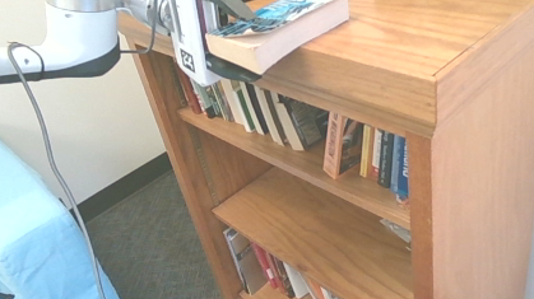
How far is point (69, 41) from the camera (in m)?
0.70
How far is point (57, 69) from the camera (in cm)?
69.4
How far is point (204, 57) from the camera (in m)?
0.71
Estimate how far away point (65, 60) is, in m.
0.70
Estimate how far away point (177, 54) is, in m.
0.75
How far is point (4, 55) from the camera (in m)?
0.63
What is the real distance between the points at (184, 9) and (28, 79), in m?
0.22
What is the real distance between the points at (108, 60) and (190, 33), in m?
0.15
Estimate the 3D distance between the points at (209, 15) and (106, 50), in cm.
16.9
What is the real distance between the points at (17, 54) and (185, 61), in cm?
21.7
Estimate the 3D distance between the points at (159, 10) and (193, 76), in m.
0.11
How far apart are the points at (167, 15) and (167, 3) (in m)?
0.02
